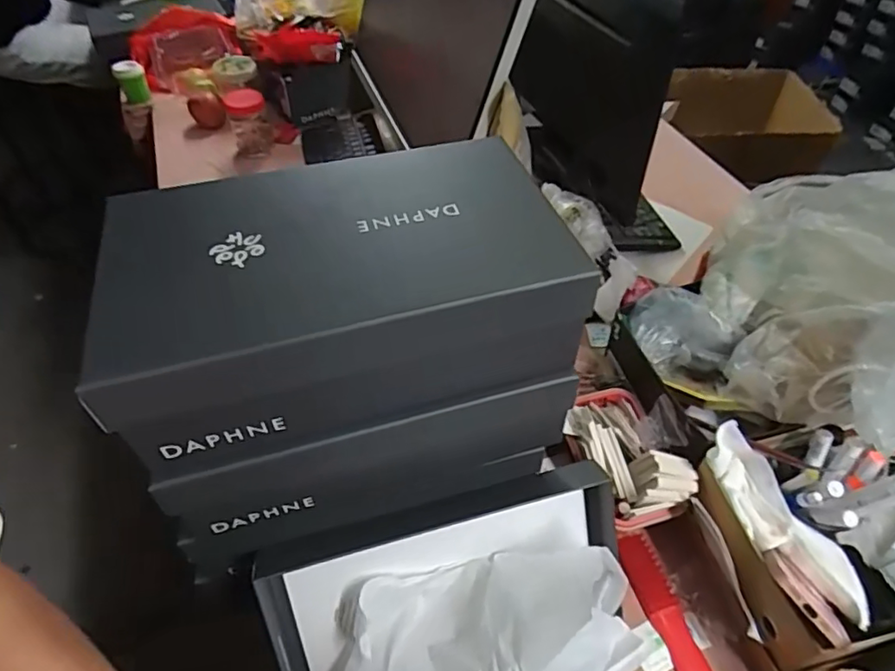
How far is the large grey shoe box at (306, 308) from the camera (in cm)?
41.5
